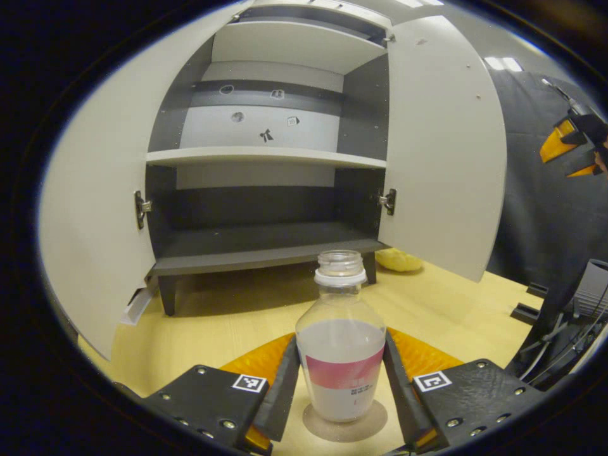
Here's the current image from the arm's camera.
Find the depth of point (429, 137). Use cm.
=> 28.9cm
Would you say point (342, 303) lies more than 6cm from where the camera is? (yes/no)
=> yes
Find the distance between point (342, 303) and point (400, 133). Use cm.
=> 41.7cm
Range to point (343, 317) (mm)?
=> 102mm
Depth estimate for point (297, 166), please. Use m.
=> 0.602m
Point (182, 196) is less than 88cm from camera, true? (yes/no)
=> yes
